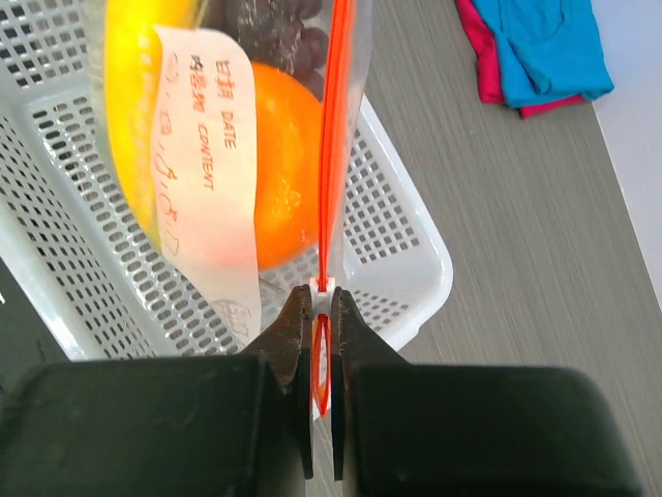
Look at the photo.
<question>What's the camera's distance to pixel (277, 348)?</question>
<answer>8.7 cm</answer>
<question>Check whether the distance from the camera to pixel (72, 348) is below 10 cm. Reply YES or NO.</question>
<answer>NO</answer>
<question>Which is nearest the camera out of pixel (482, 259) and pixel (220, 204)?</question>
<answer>pixel (220, 204)</answer>
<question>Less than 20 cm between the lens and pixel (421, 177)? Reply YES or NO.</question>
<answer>NO</answer>
